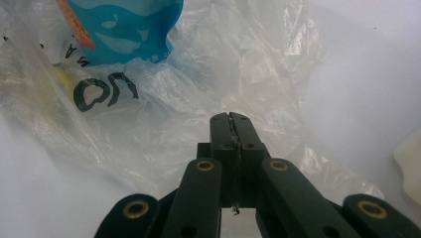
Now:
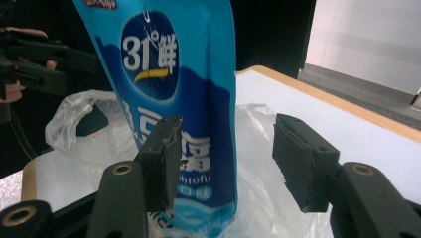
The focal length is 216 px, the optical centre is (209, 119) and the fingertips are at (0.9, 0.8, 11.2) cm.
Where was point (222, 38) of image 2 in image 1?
out of view
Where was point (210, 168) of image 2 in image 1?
out of view
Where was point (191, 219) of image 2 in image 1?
[120, 40]
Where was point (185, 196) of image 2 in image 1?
out of view
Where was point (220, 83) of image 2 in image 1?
out of view
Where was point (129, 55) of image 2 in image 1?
out of view
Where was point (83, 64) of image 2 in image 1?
out of view
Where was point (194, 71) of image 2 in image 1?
out of view
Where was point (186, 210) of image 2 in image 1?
[105, 16]
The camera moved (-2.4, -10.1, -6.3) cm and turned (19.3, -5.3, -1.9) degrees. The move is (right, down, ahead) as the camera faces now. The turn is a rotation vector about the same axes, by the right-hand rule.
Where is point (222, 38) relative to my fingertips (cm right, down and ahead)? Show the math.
Same point in image 1: out of view, so can't triangulate
Estimated depth ≈ 11.9 cm
Right of the camera = (x − centre x) × depth / focal length = (222 − 209) × 11.9 / 216 = 0.7 cm
Down from the camera = (y − centre y) × depth / focal length = (38 − 119) × 11.9 / 216 = -4.5 cm
From the fingertips = (right, down, depth) − fingertips = (0.7, -4.5, 11.9) − (0.9, 0.8, 11.2) = (-0.2, -5.3, 0.7) cm
Would the fingertips close on that exact spot? no
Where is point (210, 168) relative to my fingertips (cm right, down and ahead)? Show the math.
Same point in image 1: out of view, so can't triangulate
Estimated depth ≈ 16.5 cm
Right of the camera = (x − centre x) × depth / focal length = (210 − 209) × 16.5 / 216 = 0.1 cm
Down from the camera = (y − centre y) × depth / focal length = (168 − 119) × 16.5 / 216 = 3.7 cm
From the fingertips = (right, down, depth) − fingertips = (0.1, 3.7, 16.5) − (0.9, 0.8, 11.2) = (-0.8, 2.9, 5.3) cm
Would the fingertips close on that exact spot? no
